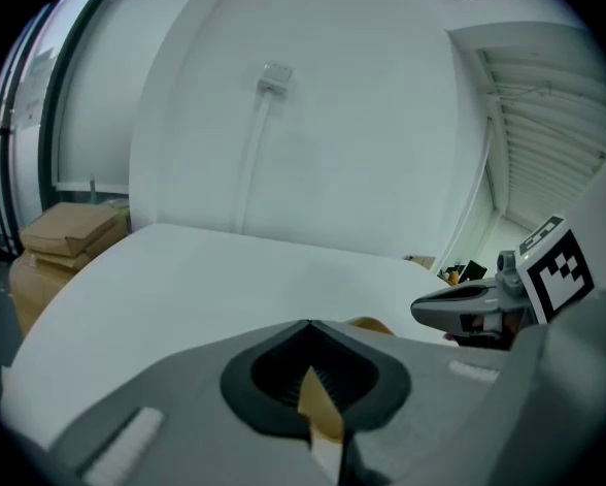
> Report the depth value at point (203, 175).
Depth: 38.3 centimeters.
> How far into the scene is point (161, 248), counting from the camera?
Roughly 28.8 centimeters.
> What's the straight distance from point (396, 349) over to point (224, 298)?
approx 26.5 centimeters
> So how far away from us is point (398, 280) in this picture?
About 49.3 centimeters from the camera.
> Looking at this photo, is point (408, 231) or point (396, 349) farther from where the picture was taken?
Point (408, 231), by depth.
> Tell me the distance from the viewpoint to point (373, 337).
It's 7.4 centimeters away.
> How far off is point (224, 298) from whoever took this picture?
Approximately 24.6 centimeters.
> Point (408, 231) and point (398, 280): distance?
Roughly 46.8 centimeters in a straight line.
